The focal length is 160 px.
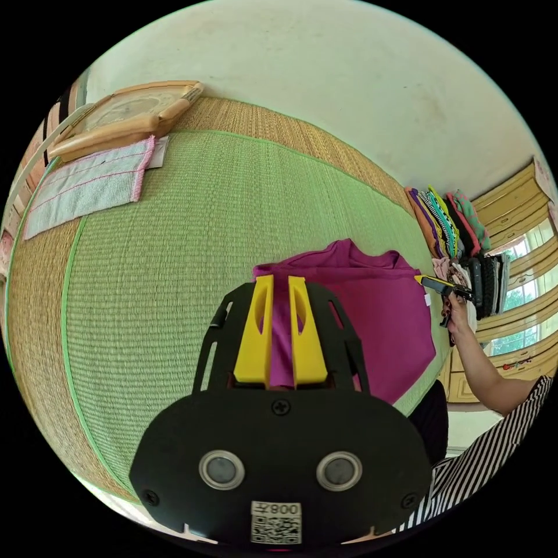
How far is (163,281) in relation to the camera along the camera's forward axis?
15.2cm

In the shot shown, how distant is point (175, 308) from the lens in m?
0.15

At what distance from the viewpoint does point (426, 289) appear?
423 mm

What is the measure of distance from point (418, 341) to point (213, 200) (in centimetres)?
52.8

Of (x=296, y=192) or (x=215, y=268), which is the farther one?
(x=296, y=192)

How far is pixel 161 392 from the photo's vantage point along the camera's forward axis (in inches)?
4.71

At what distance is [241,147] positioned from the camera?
0.822 feet

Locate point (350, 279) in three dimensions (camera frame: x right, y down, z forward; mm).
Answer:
(113, -9, 258)

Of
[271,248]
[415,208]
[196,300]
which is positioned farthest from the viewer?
[415,208]

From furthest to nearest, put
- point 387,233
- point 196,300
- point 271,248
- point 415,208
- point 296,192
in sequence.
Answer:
1. point 415,208
2. point 387,233
3. point 296,192
4. point 271,248
5. point 196,300

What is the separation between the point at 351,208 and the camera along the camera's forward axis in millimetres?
337

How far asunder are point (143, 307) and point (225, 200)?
17.4cm

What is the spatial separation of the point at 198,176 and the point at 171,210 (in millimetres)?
76

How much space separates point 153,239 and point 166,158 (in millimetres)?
162

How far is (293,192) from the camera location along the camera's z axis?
0.27m

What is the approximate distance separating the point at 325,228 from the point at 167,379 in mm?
316

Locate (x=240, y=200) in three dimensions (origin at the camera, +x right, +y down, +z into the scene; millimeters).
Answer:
(-61, -124, 219)

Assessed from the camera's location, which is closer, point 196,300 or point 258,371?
point 258,371

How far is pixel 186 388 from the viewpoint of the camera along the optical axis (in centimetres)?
13.3

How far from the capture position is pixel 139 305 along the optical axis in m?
0.13

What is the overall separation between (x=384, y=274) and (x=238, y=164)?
35.2cm

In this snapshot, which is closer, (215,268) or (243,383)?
(243,383)

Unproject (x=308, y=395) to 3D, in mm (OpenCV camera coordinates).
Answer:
(9, 40, 50)
